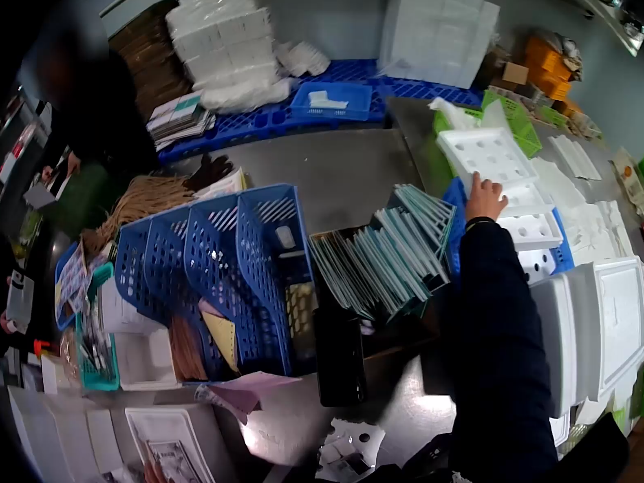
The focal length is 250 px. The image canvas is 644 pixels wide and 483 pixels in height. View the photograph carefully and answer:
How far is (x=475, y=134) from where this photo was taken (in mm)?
540

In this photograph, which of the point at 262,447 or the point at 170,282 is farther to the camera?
the point at 262,447

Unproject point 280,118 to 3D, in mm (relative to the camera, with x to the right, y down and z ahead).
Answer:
(-349, -974, 1805)

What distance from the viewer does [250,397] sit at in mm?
476

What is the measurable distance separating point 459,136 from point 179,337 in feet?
2.613

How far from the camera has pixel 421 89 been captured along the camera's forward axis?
1.809m

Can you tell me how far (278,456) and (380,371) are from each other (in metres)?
0.325

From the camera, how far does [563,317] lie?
0.726 ft

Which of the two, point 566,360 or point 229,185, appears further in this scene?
point 229,185

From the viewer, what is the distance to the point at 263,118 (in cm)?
181.4

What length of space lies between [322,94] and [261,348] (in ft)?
6.143

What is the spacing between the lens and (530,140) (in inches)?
26.49

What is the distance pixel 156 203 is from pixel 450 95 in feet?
7.663

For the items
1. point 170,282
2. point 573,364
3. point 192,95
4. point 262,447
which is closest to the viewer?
point 573,364

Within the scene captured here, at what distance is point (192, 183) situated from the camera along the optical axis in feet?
2.370

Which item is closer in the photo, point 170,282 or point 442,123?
point 170,282

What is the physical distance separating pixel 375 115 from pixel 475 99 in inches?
43.25

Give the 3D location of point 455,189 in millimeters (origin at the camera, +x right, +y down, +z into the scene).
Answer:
(322, -134, 543)

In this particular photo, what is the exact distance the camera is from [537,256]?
1.707ft

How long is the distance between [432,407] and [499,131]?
77.0 cm

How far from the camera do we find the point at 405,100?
898mm

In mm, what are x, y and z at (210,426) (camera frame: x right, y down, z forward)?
(-269, 404, 407)

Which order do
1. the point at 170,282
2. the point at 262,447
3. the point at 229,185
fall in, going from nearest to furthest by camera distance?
the point at 170,282, the point at 262,447, the point at 229,185
